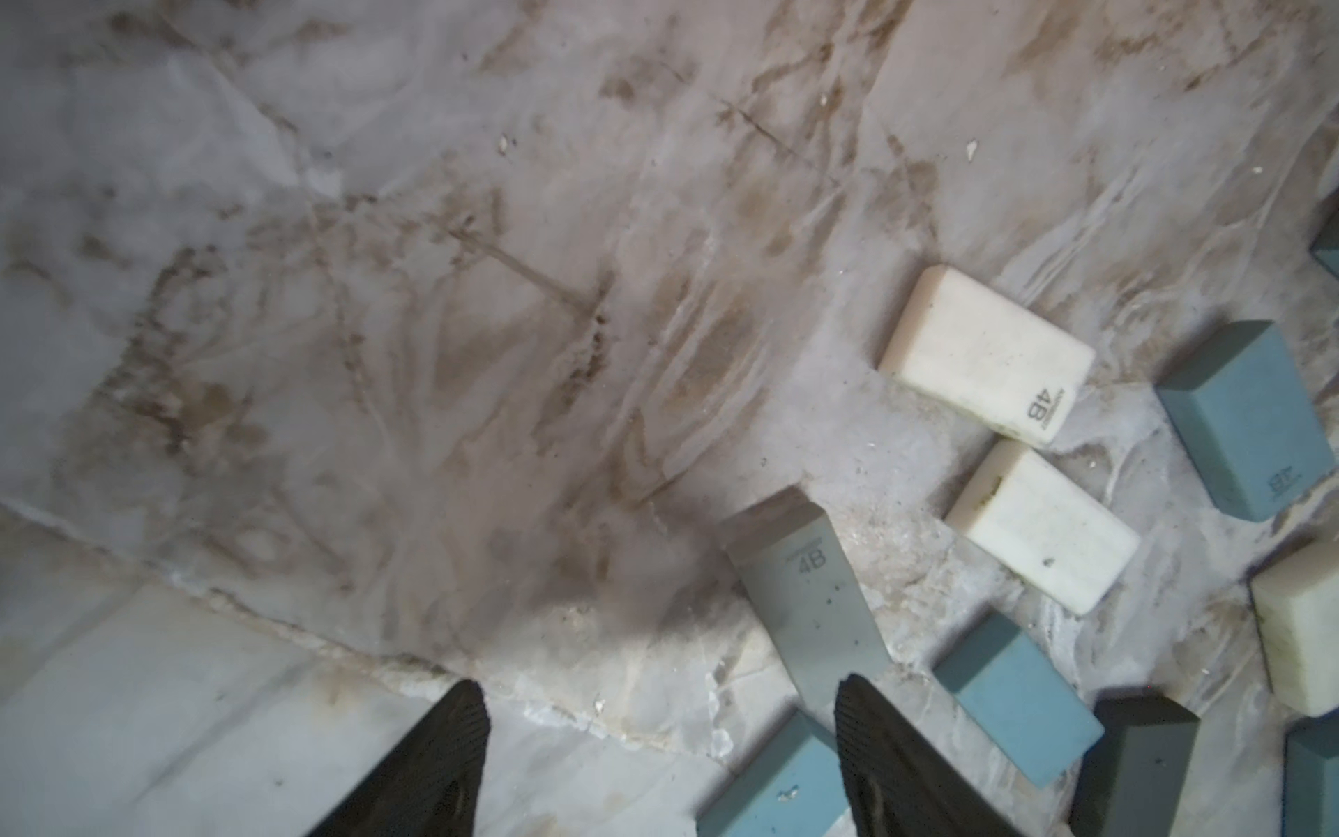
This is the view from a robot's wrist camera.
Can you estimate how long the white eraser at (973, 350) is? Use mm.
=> Around 45 mm long.
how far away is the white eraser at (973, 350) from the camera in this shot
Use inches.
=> About 4.1 in.
